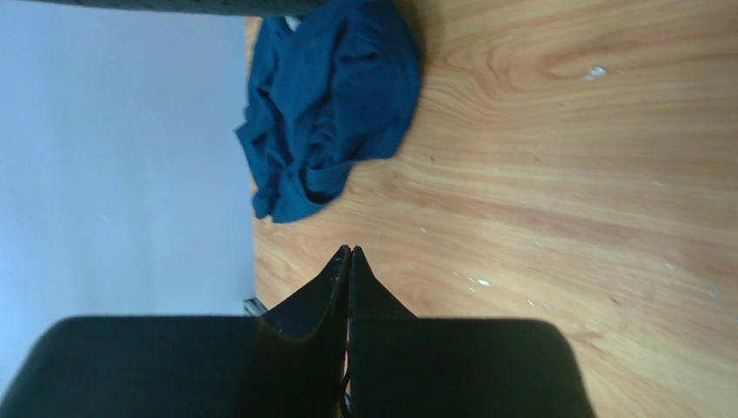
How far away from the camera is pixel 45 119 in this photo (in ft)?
1.832

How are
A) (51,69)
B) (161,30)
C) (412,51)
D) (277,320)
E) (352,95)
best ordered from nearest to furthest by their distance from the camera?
(277,320) → (412,51) → (352,95) → (51,69) → (161,30)

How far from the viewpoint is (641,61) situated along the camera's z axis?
18.4 centimetres

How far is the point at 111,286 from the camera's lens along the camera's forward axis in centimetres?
64.5

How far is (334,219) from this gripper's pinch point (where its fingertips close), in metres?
0.300

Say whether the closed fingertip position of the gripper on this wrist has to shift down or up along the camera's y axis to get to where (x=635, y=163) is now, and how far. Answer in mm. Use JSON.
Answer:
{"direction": "up", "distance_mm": 42}

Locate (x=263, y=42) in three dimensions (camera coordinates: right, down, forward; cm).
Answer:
(-13.6, -21.8, 49.4)

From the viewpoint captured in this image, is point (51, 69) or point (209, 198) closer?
point (51, 69)

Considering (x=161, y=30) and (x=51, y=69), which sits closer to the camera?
(x=51, y=69)

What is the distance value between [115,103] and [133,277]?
300mm

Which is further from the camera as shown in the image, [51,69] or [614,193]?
[51,69]

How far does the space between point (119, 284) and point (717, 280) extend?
2.528 ft

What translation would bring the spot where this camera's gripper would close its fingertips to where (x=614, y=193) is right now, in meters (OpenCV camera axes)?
(0.140, -0.027, 0.050)

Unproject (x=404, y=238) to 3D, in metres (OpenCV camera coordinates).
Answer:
(0.036, 0.029, 0.347)

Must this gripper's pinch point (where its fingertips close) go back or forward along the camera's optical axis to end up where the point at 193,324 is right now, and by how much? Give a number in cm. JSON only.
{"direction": "back", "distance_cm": 11.6}

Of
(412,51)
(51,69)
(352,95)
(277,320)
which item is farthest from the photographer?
(51,69)

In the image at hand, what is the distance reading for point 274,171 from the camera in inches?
20.40

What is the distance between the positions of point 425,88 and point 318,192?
0.181 m

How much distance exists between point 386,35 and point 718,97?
0.192 meters

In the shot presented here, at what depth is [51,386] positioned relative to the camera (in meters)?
0.030

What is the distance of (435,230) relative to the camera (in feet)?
1.023

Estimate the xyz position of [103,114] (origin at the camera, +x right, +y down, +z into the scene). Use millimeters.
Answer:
(-421, -148, 596)

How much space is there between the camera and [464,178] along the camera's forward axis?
0.926ft

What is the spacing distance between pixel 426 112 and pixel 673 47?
164 millimetres

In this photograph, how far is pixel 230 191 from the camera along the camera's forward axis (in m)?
0.728

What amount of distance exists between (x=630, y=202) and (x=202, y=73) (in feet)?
2.232

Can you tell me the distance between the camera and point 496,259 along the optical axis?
0.871 ft
